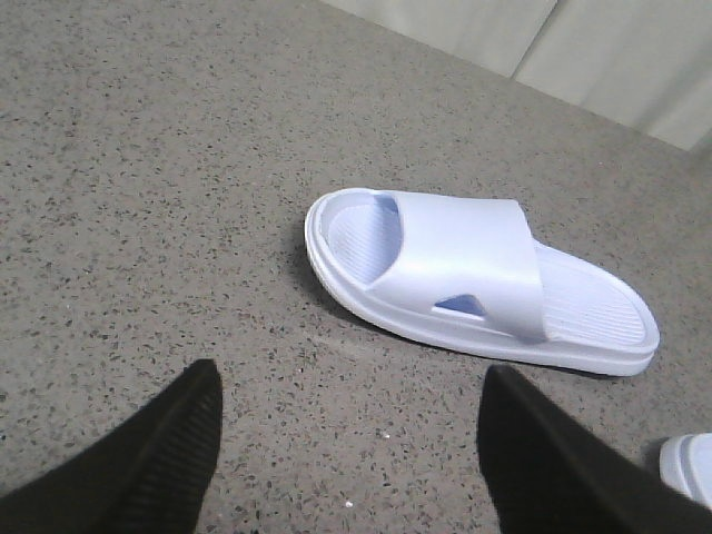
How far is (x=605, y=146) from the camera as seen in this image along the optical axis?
58.5 centimetres

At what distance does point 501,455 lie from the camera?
0.334ft

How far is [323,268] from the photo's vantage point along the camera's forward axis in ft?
0.90

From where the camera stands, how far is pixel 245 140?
1.166 feet

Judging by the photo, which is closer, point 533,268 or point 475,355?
point 533,268

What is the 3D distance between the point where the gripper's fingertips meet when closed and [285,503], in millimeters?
131

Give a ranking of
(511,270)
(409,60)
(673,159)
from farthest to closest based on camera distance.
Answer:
(673,159)
(409,60)
(511,270)

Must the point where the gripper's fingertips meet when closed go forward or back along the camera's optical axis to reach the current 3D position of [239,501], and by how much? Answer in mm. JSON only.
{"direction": "forward", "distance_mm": 100}

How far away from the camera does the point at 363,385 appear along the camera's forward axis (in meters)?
0.27

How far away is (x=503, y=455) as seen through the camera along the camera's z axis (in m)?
0.10

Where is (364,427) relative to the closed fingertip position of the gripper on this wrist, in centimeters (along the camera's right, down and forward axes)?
(0.4, 5.3, 14.2)

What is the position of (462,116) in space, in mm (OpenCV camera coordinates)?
(96, -117, 499)

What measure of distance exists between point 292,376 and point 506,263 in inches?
4.92

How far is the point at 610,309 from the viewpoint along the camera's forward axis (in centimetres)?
34.7

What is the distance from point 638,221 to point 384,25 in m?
0.31

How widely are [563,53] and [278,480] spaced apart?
0.53 meters

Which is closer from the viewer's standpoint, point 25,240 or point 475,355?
point 25,240

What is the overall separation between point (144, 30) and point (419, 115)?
0.22 m

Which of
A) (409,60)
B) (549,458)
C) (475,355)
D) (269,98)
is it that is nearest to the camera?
(549,458)

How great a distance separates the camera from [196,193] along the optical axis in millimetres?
310

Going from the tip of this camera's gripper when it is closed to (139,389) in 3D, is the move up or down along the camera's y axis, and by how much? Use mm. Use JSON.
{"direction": "down", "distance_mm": 27}

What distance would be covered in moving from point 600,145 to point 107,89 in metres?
0.47

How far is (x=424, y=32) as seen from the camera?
1.847ft

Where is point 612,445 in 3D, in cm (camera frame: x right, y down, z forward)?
(14.5, 11.4, 31.5)

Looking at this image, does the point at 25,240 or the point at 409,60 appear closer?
the point at 25,240

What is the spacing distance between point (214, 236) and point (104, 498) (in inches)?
9.33

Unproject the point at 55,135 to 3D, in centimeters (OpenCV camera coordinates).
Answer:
(-16.1, -5.9, 29.6)
